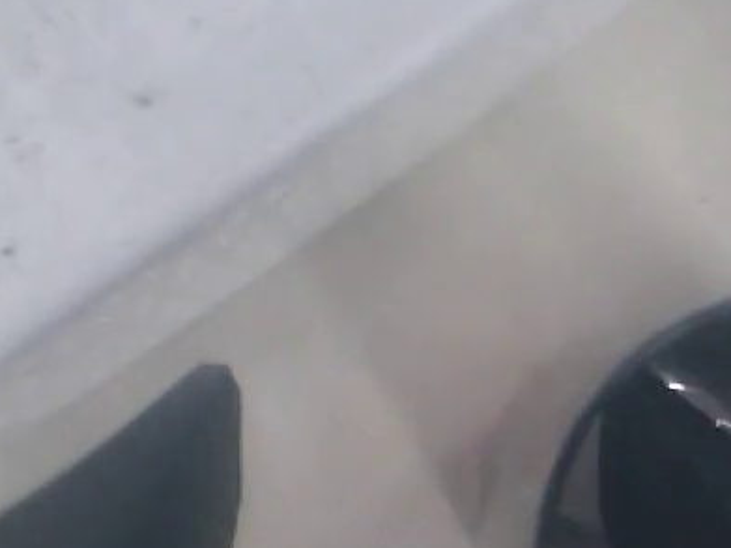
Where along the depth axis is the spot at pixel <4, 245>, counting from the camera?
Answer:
19.4 centimeters
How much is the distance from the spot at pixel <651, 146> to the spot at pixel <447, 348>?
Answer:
6.3 centimeters
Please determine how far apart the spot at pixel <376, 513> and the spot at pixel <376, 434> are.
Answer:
1.5 centimeters
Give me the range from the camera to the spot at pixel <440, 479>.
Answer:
19.0 centimeters
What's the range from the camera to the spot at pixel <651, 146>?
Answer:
19.7 centimeters
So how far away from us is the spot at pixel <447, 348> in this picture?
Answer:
19.3 centimeters
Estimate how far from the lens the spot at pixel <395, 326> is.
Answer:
19.5 centimeters
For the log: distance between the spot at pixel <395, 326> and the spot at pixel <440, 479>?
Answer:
3.2 centimeters
